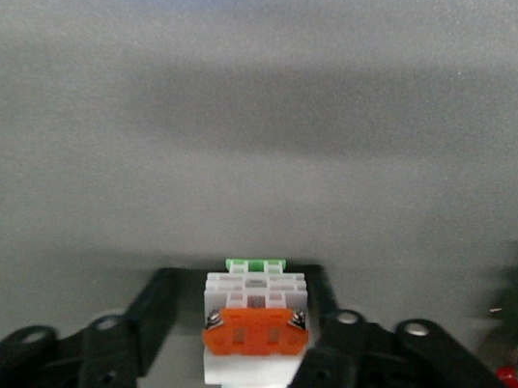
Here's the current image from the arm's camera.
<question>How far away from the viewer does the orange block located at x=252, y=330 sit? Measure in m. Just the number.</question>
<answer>0.126</answer>
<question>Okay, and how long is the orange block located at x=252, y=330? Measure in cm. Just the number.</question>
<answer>3.6</answer>
